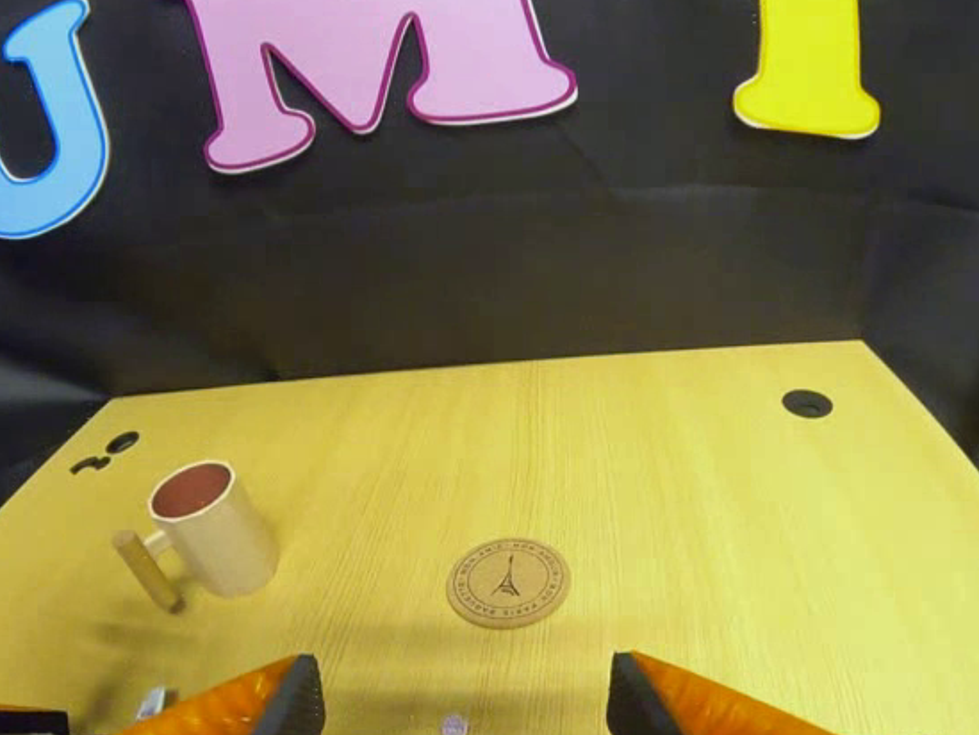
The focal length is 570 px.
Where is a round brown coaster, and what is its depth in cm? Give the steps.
Position in the image: (512, 577)
Endpoints: (448, 584), (567, 584)
Apparent size = 567 − 448 = 119 px
Actual size ≈ 8.9 cm
Distance from the camera = focal length × actual size / apparent size = 570 × 8.9 / 119 = 42.6 cm
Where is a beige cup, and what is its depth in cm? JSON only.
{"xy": [195, 532], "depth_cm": 39.0}
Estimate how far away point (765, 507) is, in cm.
41.0
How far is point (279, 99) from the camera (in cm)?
44.7
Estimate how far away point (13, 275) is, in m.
0.589
